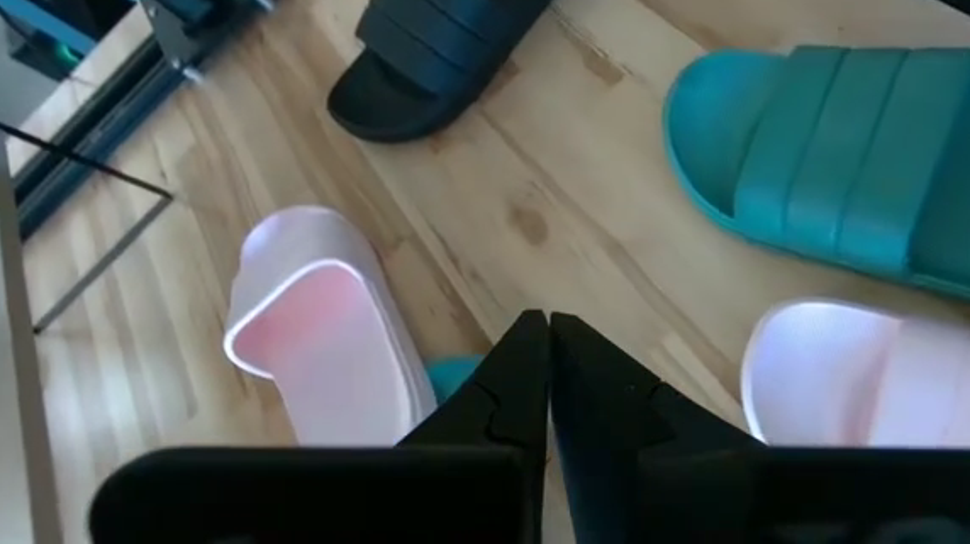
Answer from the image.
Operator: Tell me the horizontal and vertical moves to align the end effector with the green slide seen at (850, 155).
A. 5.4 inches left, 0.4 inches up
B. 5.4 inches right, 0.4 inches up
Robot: B.
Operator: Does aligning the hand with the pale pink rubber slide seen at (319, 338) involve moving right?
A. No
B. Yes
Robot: A.
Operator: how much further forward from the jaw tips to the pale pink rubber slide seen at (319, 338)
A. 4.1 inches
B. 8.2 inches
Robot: B.
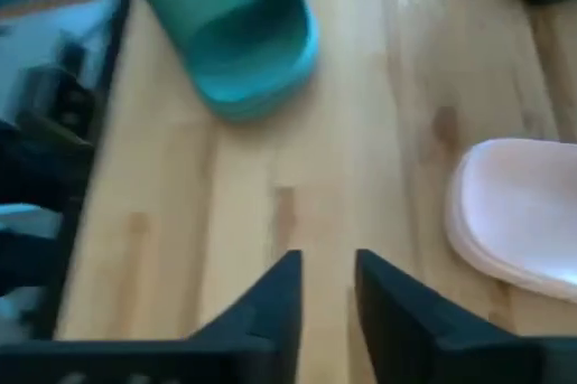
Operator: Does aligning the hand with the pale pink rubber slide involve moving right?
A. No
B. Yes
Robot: B.
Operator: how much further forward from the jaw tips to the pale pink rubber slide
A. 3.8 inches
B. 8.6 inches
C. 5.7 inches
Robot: A.
